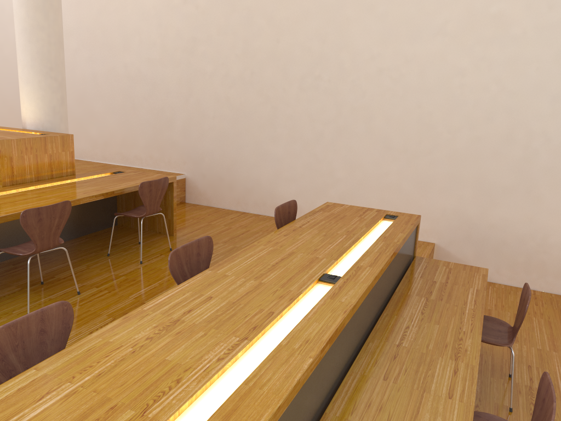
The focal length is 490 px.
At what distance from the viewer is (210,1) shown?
563 cm

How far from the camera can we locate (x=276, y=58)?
544cm

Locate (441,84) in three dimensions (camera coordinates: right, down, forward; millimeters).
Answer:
(1584, -1239, 4786)

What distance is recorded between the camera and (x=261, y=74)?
18.2 feet

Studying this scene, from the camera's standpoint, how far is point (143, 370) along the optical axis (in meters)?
1.52

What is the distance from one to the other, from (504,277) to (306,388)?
3910 millimetres

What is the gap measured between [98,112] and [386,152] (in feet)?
13.0

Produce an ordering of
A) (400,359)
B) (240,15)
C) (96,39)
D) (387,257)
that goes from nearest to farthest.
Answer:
(400,359) < (387,257) < (240,15) < (96,39)

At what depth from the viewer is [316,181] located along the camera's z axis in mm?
5530

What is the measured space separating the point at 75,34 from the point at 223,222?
11.3 feet

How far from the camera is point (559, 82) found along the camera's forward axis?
14.4ft

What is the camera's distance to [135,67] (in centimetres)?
625

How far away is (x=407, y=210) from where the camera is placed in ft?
17.0

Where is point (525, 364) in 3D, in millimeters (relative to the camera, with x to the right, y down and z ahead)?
(1727, 1085, 3430)

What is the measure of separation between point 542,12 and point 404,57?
48.9 inches

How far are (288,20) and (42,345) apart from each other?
4496 mm

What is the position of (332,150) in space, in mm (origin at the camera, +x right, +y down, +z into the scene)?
(579, -664, 5377)

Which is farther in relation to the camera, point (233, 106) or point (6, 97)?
point (6, 97)

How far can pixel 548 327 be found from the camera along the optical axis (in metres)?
4.01

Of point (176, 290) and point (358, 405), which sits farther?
point (176, 290)

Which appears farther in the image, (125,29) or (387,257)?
(125,29)

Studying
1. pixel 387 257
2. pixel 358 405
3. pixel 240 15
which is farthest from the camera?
pixel 240 15

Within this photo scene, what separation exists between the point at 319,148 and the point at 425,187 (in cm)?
122
